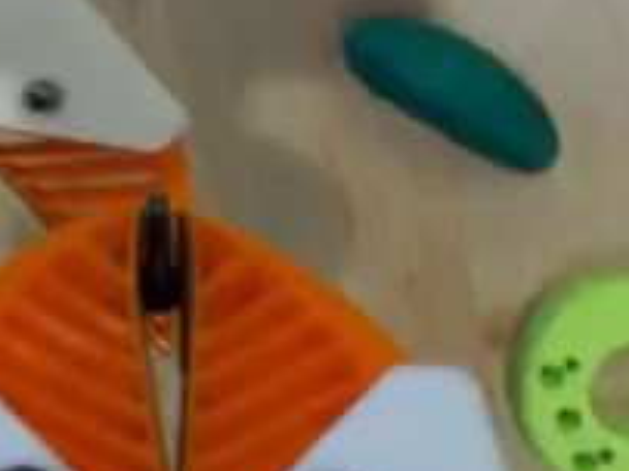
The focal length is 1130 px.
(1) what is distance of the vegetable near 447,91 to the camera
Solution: 41.1 cm
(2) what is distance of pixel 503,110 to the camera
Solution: 41.7 cm
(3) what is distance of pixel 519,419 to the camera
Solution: 46.3 cm
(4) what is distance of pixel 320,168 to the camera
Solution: 44.0 cm
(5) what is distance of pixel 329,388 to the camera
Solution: 16.5 cm
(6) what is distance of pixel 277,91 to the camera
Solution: 43.1 cm
